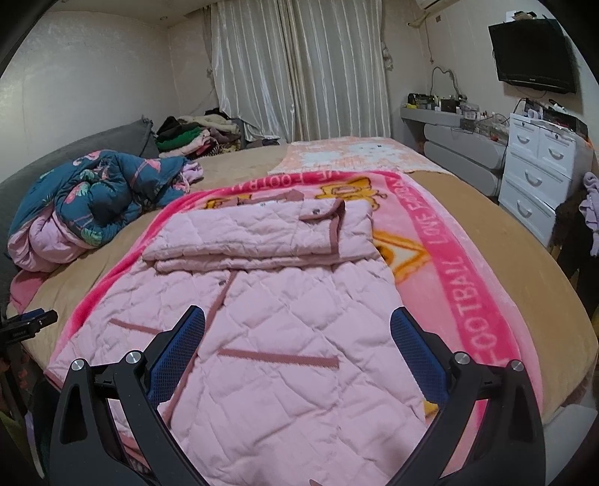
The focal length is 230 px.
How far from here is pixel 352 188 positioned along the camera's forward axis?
69.2cm

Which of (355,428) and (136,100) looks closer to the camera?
(355,428)

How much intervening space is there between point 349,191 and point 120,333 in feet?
2.25

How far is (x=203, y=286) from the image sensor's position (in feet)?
1.22

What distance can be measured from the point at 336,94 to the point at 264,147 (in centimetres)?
139.1

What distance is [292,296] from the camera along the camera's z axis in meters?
0.33

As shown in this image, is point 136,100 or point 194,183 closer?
point 194,183

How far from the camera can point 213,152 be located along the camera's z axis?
204.7 centimetres

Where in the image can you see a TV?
(532,56)

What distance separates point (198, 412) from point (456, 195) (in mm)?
818

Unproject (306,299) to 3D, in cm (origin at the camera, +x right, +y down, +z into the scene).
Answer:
(1.3, 7.6, 31.7)

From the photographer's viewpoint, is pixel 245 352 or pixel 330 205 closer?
pixel 245 352

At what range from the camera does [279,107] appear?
7.977 ft

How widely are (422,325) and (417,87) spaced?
3164mm

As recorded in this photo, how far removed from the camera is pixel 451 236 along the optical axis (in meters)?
0.42

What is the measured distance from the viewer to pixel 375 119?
7.991 feet

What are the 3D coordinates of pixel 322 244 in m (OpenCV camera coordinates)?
(0.039, -0.001, 0.361)

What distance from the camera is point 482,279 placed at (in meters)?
0.30
